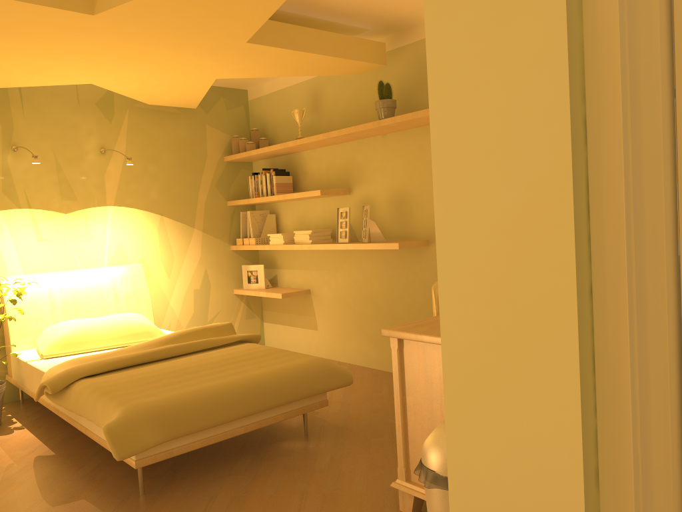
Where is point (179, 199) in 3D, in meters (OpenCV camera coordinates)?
(-1.38, -0.49, 5.03)

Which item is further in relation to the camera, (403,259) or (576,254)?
(403,259)

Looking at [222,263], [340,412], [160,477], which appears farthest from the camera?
[222,263]

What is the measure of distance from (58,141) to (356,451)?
3.20 meters

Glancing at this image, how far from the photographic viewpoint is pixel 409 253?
414 centimetres

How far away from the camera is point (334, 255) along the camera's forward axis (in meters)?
4.75

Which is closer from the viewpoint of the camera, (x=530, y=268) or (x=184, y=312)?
(x=530, y=268)

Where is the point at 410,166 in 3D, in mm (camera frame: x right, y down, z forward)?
(479, -616, 4063)

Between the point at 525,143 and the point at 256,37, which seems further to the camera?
the point at 256,37

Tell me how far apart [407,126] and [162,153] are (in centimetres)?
219

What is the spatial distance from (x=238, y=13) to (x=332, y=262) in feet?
7.69

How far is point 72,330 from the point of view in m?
3.89

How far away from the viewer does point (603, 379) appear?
1.17 metres

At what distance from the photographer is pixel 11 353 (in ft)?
13.1

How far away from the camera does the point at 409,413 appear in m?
2.25

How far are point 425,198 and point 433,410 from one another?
2076mm

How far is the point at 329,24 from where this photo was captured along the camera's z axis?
3.79m

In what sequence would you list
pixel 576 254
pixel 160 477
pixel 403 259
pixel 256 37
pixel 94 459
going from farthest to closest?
1. pixel 403 259
2. pixel 256 37
3. pixel 94 459
4. pixel 160 477
5. pixel 576 254

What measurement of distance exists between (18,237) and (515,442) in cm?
402

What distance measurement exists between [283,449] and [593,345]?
215 cm

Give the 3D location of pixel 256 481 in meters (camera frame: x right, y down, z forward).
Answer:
(-0.38, 1.01, 2.65)

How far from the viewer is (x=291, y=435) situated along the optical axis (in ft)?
10.5

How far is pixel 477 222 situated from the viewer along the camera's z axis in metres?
1.29
